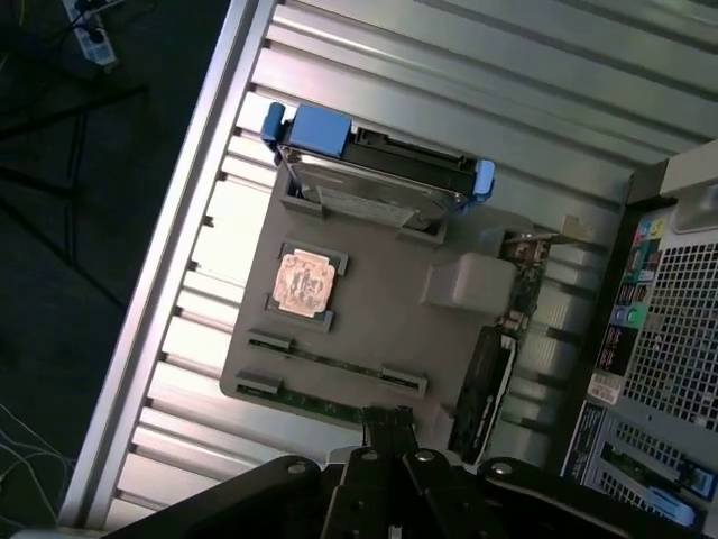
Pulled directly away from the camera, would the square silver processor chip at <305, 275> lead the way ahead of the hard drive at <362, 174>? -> yes
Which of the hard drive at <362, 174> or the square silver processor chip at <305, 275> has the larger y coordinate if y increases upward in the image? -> the hard drive
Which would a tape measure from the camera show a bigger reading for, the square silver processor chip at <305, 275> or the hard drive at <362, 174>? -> the square silver processor chip
